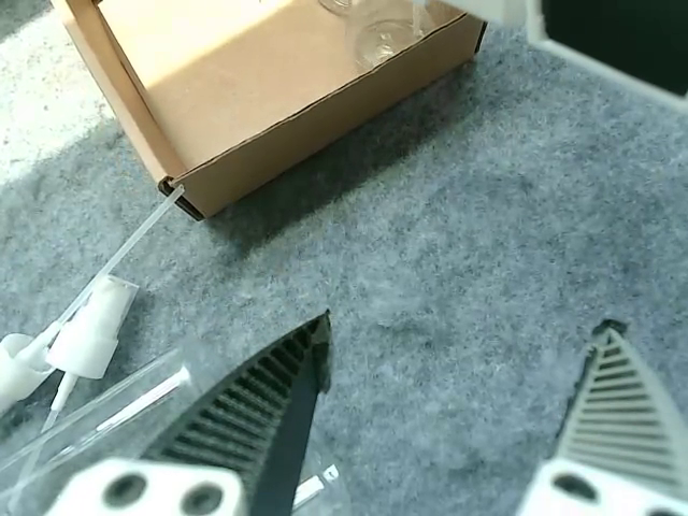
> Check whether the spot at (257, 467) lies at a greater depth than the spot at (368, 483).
no
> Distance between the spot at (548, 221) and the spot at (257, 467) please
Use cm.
The distance from the spot at (548, 221) to the spot at (257, 467) is 16.5 centimetres.
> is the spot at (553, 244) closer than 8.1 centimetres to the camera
no
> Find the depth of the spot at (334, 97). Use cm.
The spot at (334, 97) sits 18.9 centimetres from the camera.
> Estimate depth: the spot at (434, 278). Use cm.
The spot at (434, 278) sits 20.2 centimetres from the camera.
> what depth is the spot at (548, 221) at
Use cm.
The spot at (548, 221) appears at a camera distance of 20.3 centimetres.
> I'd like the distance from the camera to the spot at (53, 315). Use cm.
The camera sees the spot at (53, 315) at a depth of 21.6 centimetres.
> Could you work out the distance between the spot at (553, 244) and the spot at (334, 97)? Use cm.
Between the spot at (553, 244) and the spot at (334, 97), the distance is 10.7 centimetres.
